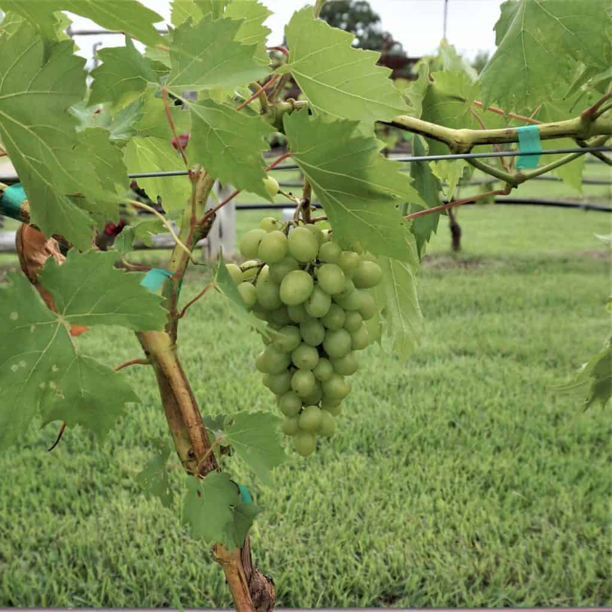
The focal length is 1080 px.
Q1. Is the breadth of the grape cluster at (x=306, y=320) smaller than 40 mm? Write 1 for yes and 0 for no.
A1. 0

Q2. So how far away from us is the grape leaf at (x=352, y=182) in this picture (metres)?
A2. 0.769 m

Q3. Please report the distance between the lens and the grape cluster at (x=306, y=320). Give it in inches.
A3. 34.3 in

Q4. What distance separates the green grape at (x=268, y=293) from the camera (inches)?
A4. 33.4 in

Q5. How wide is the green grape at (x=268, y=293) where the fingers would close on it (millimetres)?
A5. 19 mm

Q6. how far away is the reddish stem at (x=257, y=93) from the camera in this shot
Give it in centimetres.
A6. 77.7 cm

